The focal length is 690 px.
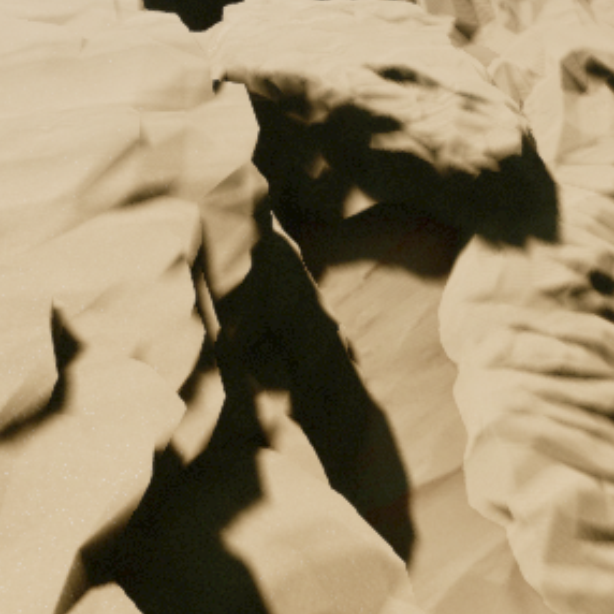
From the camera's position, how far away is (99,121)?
8534 millimetres

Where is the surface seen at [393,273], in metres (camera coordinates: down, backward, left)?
(-0.62, -11.46, -1.49)

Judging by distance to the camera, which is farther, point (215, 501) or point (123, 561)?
point (215, 501)

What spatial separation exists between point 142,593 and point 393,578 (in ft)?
8.63

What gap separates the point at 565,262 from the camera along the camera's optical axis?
11.4 meters

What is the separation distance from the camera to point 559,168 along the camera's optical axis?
12412mm

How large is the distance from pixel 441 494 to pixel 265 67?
731 cm

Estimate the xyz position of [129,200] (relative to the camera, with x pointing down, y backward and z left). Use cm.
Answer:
(-131, -821, 209)

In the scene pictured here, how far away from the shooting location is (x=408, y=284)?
1139 cm

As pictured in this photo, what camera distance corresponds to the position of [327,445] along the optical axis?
1007 cm

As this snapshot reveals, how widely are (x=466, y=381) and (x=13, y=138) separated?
23.5 ft

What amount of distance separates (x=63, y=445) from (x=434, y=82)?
888 cm

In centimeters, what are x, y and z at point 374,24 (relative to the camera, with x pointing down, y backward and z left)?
(-566, -1301, -137)

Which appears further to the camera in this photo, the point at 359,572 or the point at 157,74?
the point at 157,74

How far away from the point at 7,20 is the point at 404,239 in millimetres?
6944

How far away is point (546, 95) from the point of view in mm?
13162

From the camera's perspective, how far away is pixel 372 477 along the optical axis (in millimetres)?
10097

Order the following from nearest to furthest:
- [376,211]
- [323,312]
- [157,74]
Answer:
[157,74] → [323,312] → [376,211]

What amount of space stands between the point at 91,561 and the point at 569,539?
23.0 feet

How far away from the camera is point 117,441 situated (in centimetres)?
601

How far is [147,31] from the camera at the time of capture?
1001cm

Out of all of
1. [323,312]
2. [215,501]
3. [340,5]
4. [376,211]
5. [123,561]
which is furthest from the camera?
[340,5]

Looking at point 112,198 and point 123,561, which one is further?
point 112,198
